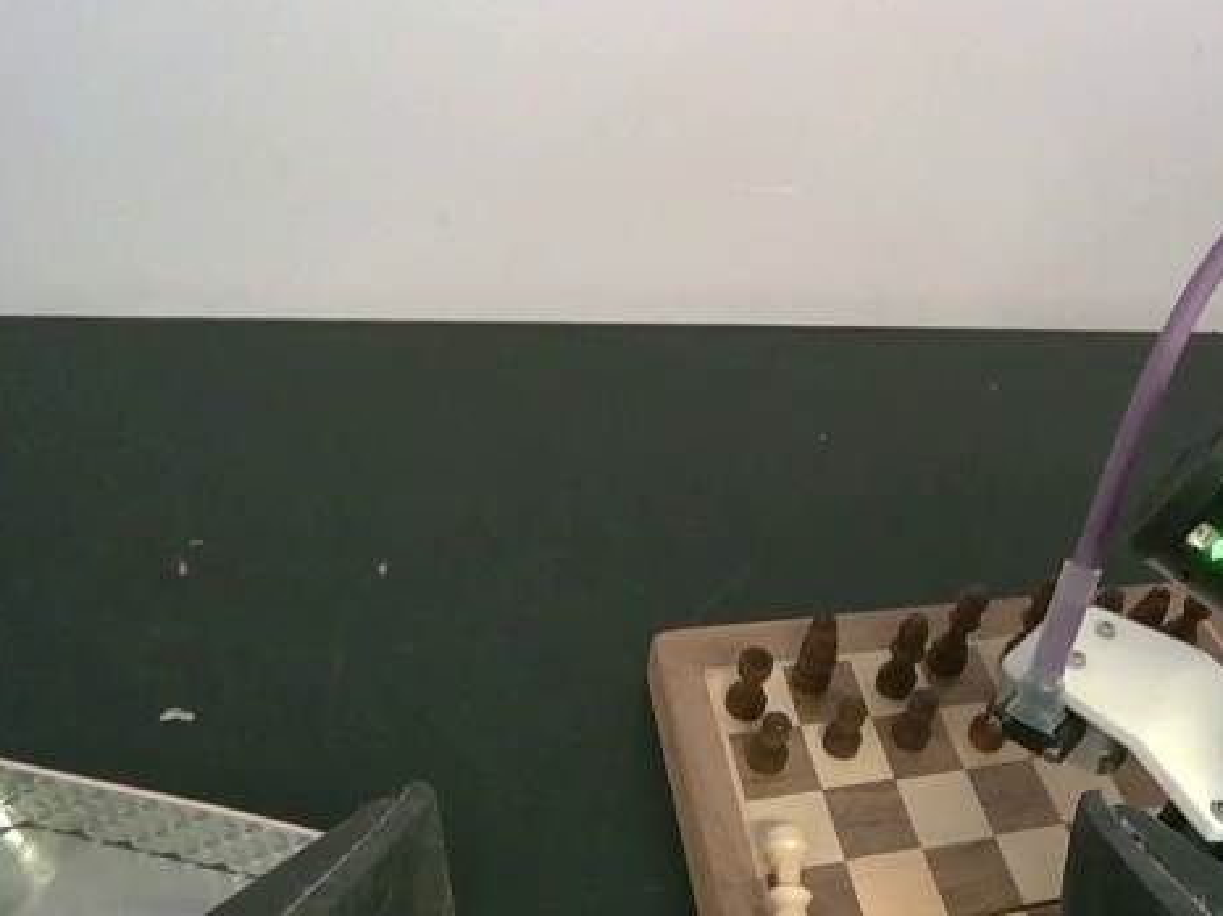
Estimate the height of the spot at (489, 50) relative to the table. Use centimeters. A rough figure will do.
15 cm

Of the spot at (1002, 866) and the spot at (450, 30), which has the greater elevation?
the spot at (450, 30)

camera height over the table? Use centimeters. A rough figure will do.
37 cm

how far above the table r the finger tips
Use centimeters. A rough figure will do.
28 cm

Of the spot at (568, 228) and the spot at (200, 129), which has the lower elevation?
the spot at (568, 228)

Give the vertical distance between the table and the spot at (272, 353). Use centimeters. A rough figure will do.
0 cm

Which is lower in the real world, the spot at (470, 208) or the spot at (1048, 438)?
the spot at (1048, 438)

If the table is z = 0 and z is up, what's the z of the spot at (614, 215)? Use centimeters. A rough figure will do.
6 cm

